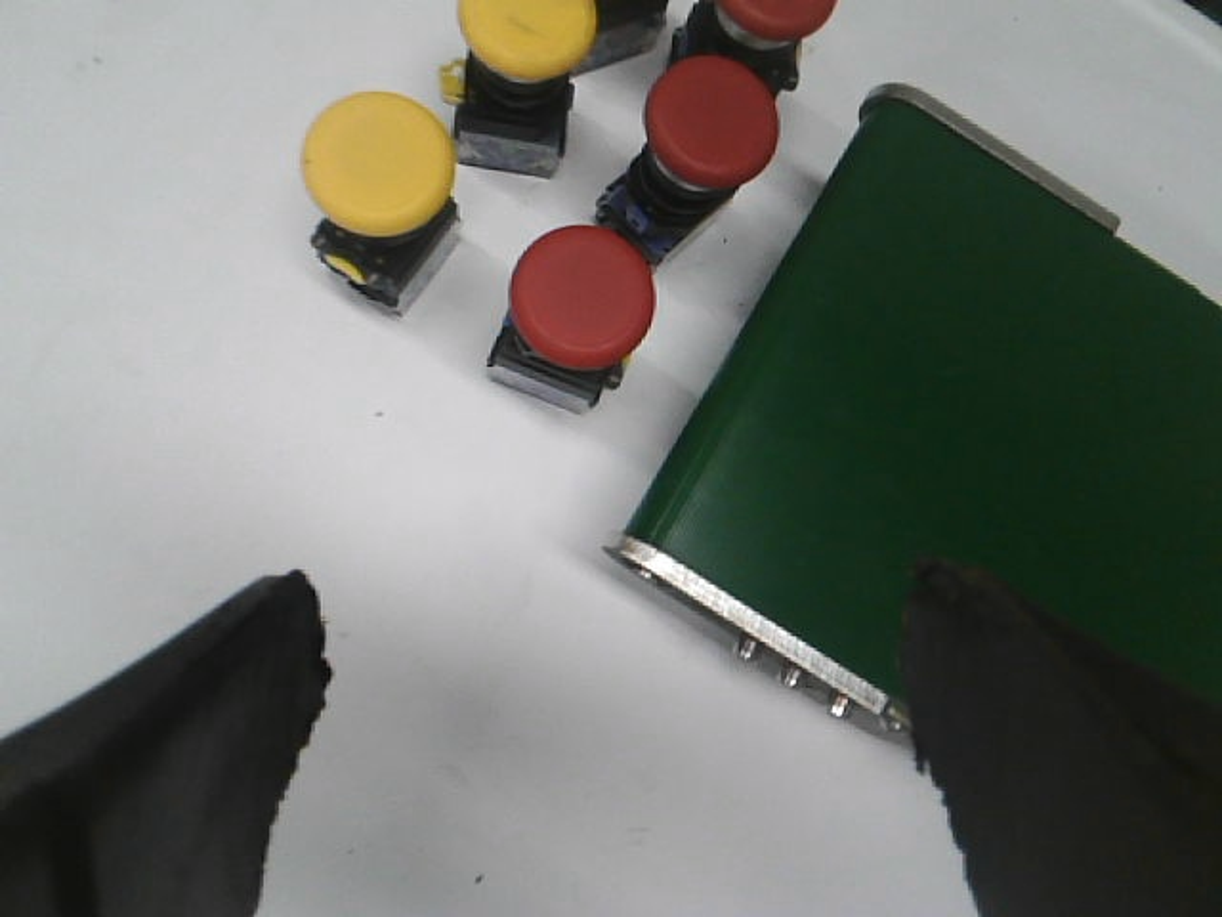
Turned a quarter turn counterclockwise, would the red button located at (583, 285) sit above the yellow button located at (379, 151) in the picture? Yes
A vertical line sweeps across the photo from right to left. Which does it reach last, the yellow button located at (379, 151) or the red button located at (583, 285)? The yellow button
